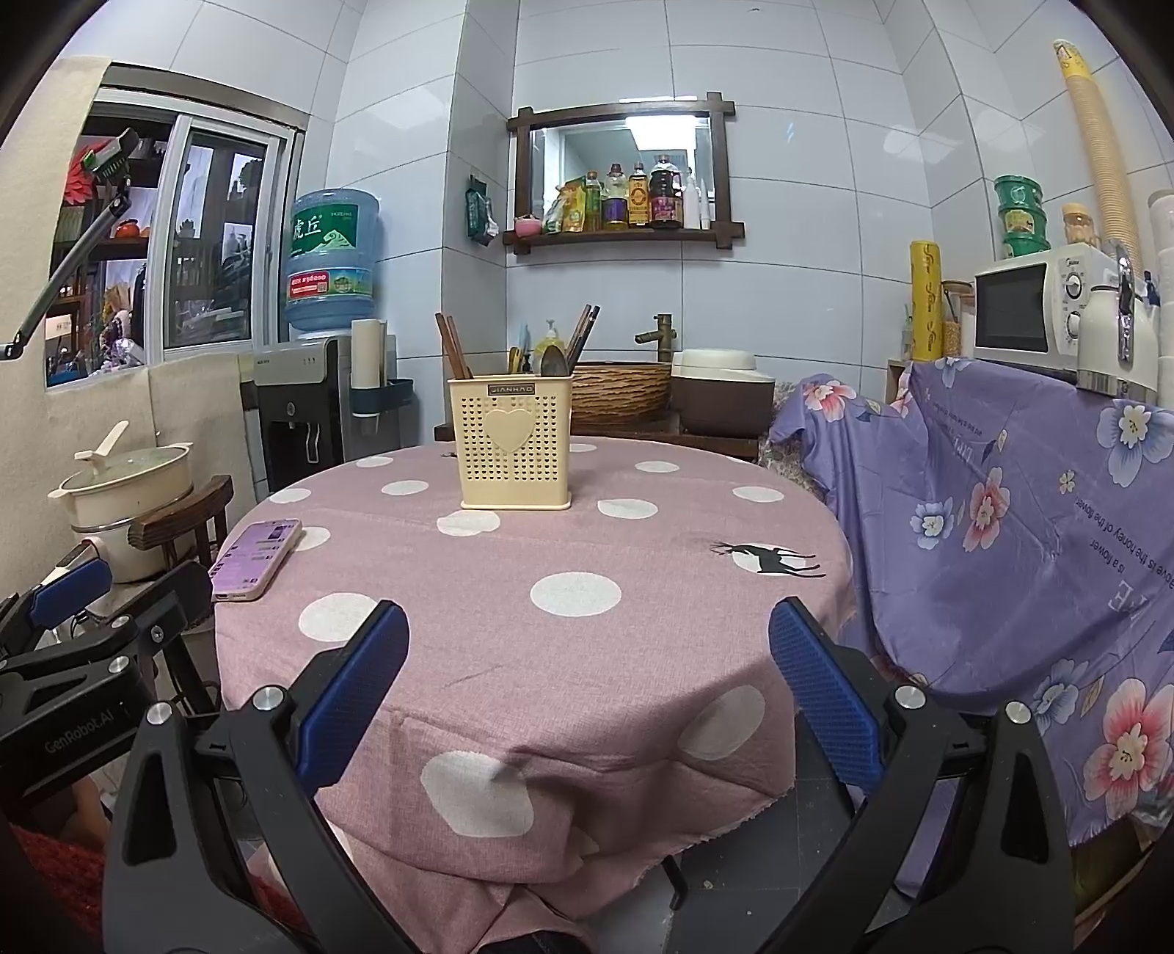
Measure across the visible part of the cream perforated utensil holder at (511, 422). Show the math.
True size ≈ 13.1 cm
Opposite edges: (456, 441), (569, 442)
Size in the image = √((569 − 456)² + (442 − 441)²) = 113 px
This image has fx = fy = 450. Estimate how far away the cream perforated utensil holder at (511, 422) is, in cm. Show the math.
Depth = focal length × true size / size in the image = 450 × 13.1 / 113 = 52.2 cm
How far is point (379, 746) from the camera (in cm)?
20.0
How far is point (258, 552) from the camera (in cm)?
35.7
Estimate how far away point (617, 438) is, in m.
0.93
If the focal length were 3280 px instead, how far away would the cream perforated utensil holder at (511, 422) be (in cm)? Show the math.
Depth = focal length × true size / size in the image = 3280 × 13.1 / 113 = 380.2 cm
